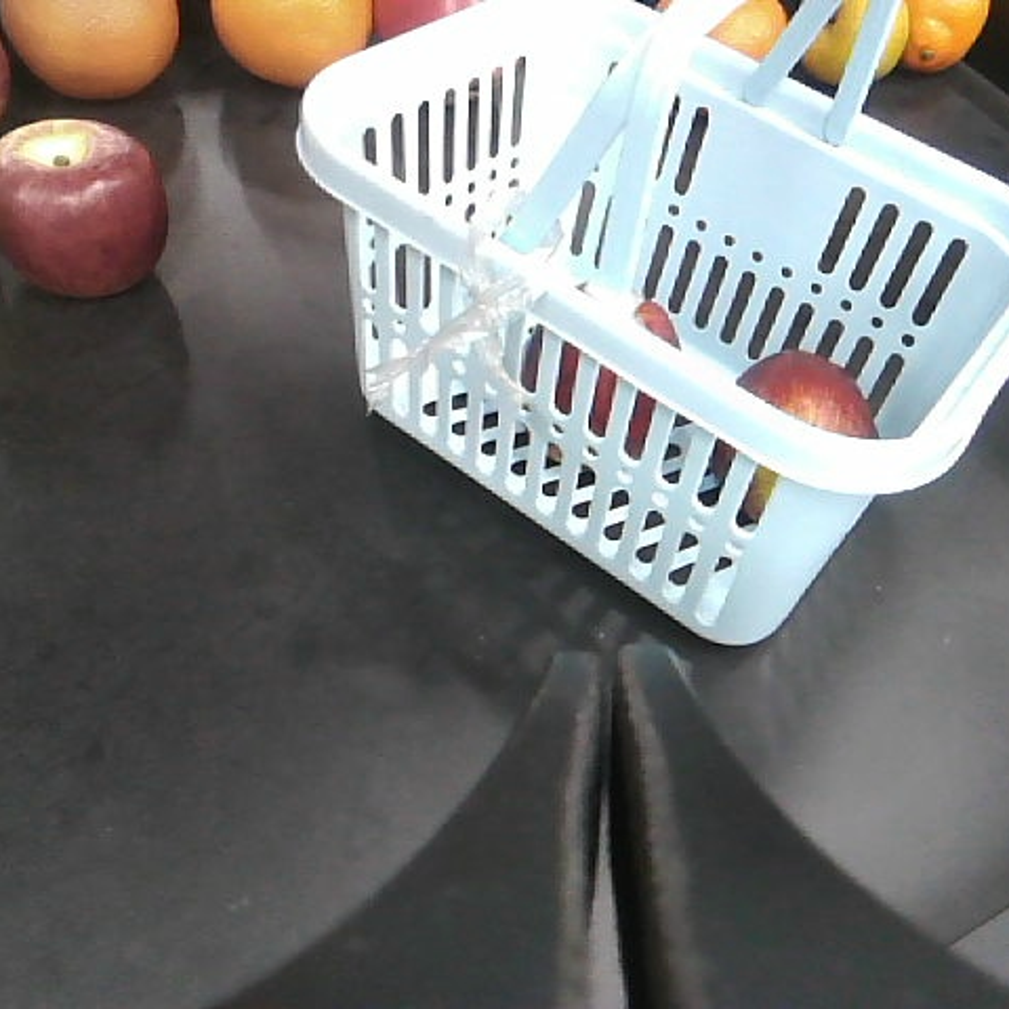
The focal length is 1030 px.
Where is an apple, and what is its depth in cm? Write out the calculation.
Location: (72, 188)
Endpoints: (74, 120), (74, 295)
Apparent size = 295 - 120 = 175 px
Physical size ≈ 8.2 cm
Depth = focal length * physical size / apparent size = 1030 * 8.2 / 175 = 48.3 cm
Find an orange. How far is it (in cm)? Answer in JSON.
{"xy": [91, 47], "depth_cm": 58.1}
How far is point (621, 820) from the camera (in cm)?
10.0
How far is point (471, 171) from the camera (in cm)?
49.6
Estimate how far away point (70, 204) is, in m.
0.47
